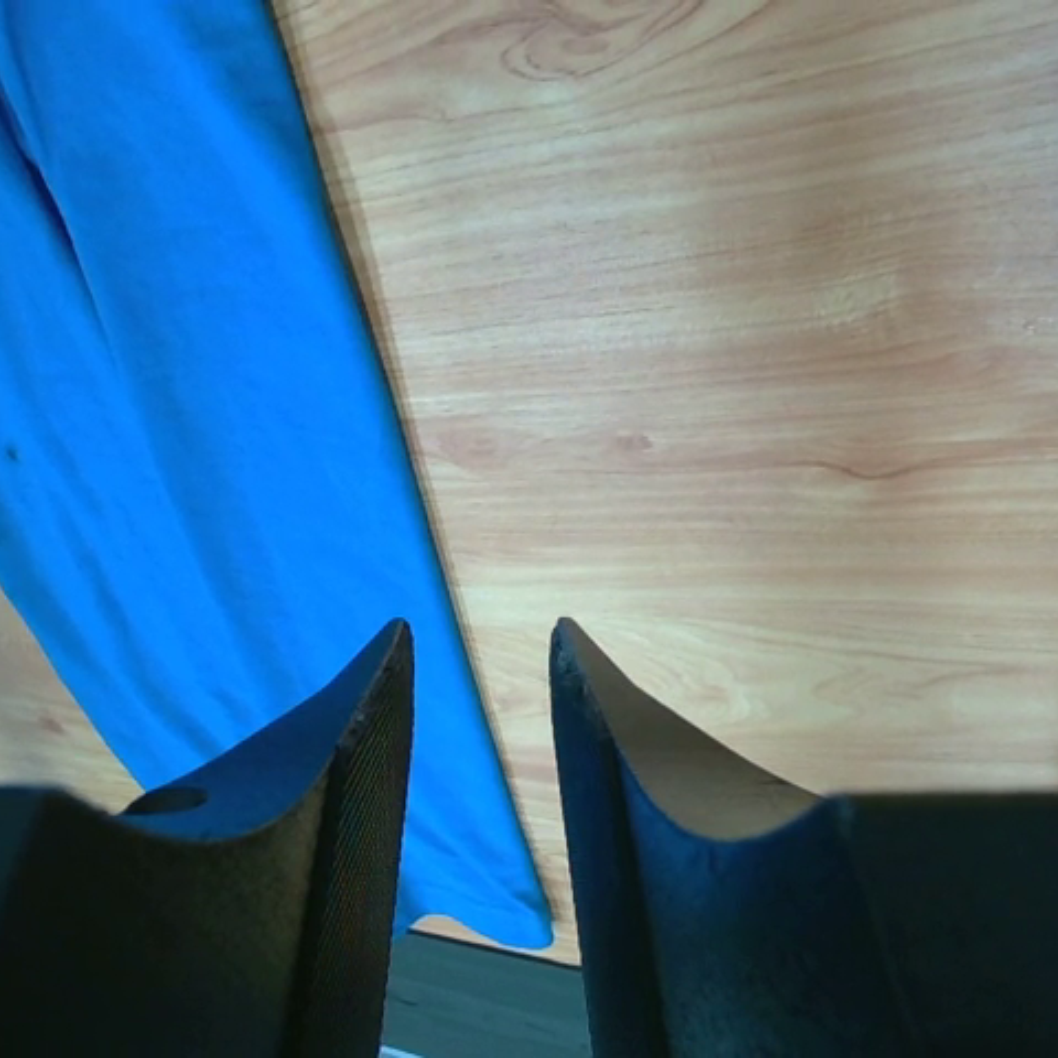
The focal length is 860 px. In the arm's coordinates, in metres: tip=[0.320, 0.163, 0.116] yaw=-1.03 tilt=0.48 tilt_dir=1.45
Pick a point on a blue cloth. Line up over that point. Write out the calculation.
Blue cloth: at (65, 230)
Going straight down, the gripper lands at: (628, 410)
Gap right in the picture ≈ -0.175 m
Gap up in the picture ≈ 0.034 m
Picture right, in the arm's axes = (cos(yaw), sin(yaw)) = (cos(-1.03), sin(-1.03)) = (0.515, -0.857)
Picture up, in the arm's axes = (-sin(yaw), cos(yaw)) = (0.857, 0.515)
Move = gap right * picture right + gap up * picture up = -0.175 * (0.515, -0.857) + 0.034 * (0.857, 0.515) = (-0.061, 0.167) m
Goal = tip + move = (0.320, 0.163) + (-0.061, 0.167) = (0.259, 0.330) m
Distance to move = sqrt((-0.061)^2 + 0.167^2) = 0.178 m
Lined up already (within 0.02 m)? 0.178 >= 0.02, so no
